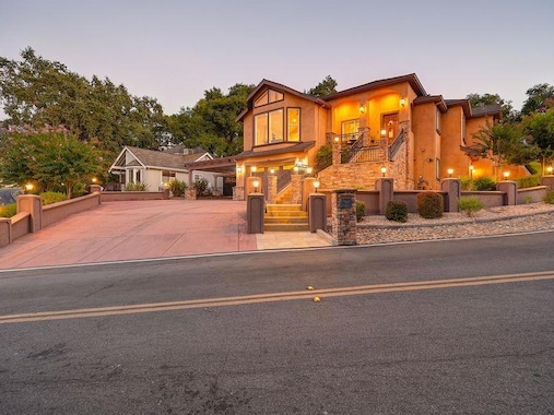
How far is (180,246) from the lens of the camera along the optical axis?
9.69 m

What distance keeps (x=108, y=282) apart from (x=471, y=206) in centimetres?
1433

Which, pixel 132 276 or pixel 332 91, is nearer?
pixel 132 276

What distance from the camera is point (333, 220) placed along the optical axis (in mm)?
9806

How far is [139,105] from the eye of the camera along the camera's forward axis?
41.5 meters

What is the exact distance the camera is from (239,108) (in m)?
37.7

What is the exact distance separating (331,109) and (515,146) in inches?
473

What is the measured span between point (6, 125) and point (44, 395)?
42.8m

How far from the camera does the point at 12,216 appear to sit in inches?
473

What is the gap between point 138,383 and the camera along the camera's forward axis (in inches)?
107

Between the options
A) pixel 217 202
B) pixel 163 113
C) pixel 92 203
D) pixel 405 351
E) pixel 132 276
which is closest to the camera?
pixel 405 351

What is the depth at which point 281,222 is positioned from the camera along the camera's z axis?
12284mm

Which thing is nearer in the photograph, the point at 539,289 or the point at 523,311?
the point at 523,311

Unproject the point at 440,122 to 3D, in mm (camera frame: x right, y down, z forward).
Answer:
(12821, -6644, 21543)

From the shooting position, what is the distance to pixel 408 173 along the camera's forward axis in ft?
61.3

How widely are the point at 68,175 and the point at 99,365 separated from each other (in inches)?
648

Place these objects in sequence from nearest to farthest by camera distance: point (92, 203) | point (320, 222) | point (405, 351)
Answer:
point (405, 351) < point (320, 222) < point (92, 203)

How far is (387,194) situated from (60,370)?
1275 centimetres

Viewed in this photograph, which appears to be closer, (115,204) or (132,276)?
(132,276)

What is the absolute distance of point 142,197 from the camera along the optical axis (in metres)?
26.0

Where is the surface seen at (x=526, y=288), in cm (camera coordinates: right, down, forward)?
(422, 137, 473)

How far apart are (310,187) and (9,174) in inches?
655

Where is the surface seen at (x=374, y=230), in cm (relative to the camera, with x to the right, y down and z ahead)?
(385, 92, 1103)
